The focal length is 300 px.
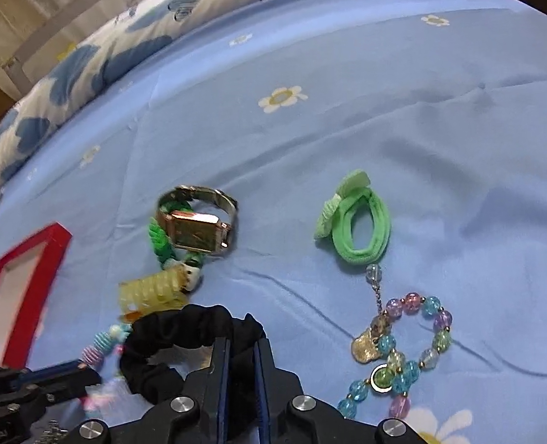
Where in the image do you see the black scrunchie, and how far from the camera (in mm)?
(183,324), 128 mm

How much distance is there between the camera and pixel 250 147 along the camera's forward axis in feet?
0.80

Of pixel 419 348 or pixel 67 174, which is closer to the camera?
pixel 419 348

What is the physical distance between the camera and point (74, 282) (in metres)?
0.23

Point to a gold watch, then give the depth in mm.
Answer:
[200,225], 170 mm

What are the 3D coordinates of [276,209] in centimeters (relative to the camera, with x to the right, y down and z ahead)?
(0.2, -0.8, 18.9)

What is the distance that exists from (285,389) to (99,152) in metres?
0.45

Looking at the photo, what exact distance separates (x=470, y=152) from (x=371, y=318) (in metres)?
0.13

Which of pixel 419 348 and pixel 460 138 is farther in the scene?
pixel 460 138

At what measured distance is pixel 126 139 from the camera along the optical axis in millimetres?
375

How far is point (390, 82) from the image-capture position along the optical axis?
24.0cm

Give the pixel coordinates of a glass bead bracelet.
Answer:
(411, 358)

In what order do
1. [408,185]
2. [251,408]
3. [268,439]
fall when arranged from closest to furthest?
[268,439] → [251,408] → [408,185]

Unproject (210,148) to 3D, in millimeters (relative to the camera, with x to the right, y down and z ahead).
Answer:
(-57, -69, 267)

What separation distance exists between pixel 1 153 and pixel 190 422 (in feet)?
3.58

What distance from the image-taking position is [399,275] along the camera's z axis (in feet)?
0.43

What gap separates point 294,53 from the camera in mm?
353

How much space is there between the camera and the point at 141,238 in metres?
0.23

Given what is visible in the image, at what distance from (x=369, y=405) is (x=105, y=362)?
163 mm

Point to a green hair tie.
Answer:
[360, 225]

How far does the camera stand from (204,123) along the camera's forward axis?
30.6 cm
